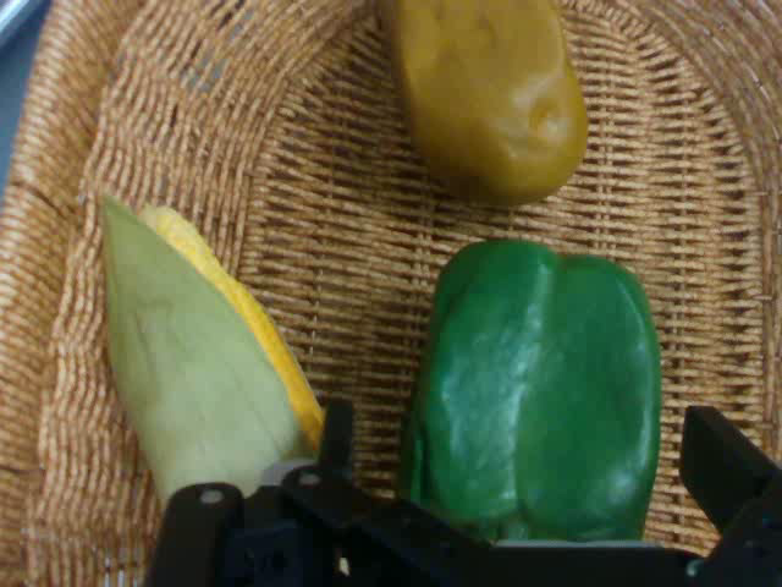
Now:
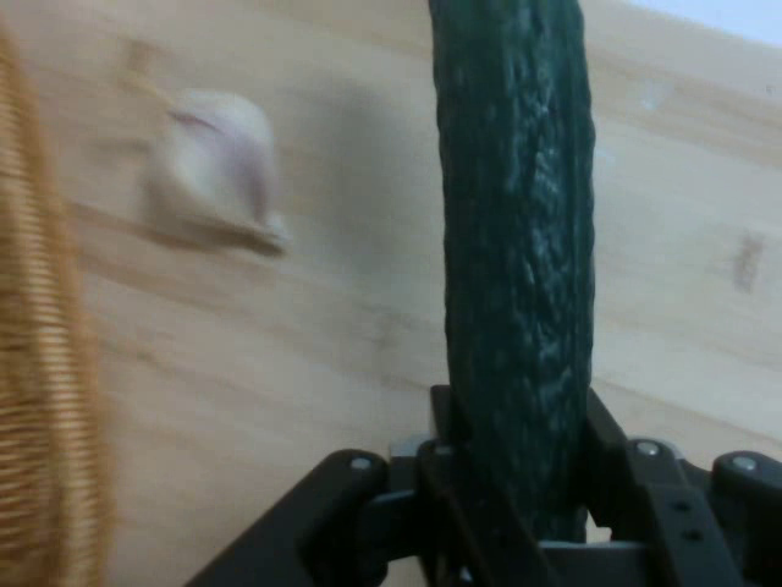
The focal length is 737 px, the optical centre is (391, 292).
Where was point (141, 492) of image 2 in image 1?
out of view
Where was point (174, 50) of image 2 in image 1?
out of view
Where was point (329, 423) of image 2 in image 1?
out of view
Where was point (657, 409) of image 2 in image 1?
out of view
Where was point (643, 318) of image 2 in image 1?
out of view
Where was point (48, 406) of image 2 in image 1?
out of view
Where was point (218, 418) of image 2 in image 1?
out of view
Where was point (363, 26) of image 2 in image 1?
out of view
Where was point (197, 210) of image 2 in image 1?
out of view
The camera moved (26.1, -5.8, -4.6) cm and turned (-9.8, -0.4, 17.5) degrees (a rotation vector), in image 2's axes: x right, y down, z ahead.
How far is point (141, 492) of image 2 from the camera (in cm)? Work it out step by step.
In image 1: out of view, so can't triangulate
Depth by eye ≈ 28.6 cm
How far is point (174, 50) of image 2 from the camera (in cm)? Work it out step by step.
In image 1: out of view, so can't triangulate
Depth by eye ≈ 29.1 cm
